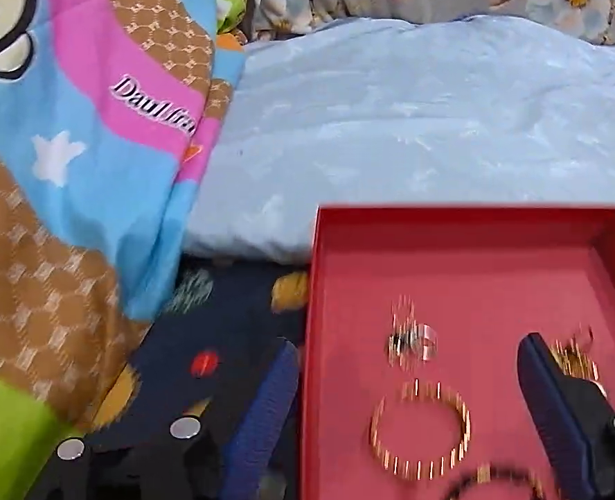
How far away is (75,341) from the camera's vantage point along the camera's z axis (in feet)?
0.90

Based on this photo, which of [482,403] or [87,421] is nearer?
[482,403]

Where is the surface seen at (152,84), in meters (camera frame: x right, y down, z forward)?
(-0.191, -0.186, 0.454)

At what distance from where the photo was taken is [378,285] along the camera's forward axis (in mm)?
304

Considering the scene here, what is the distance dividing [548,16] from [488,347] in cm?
95.6

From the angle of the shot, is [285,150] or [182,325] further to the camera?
[285,150]

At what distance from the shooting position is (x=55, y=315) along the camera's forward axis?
0.917 ft

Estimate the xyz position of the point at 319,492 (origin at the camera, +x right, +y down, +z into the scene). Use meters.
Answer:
(0.000, 0.135, 0.211)

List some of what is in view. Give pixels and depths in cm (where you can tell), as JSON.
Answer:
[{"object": "gold bangle", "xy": [419, 429]}, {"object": "red tray", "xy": [474, 264], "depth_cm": 30.7}, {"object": "pale blue quilt", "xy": [509, 125], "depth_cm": 50.3}]

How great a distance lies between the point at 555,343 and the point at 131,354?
31.5 centimetres

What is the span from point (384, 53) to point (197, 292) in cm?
63.5

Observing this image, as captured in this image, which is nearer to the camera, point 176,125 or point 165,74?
point 176,125

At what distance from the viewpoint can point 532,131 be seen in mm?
486

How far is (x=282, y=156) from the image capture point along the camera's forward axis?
441 mm

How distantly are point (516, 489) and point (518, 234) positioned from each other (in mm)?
190

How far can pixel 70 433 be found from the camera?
0.25 m

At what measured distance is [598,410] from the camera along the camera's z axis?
0.07 m

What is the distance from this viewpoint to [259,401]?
96 millimetres
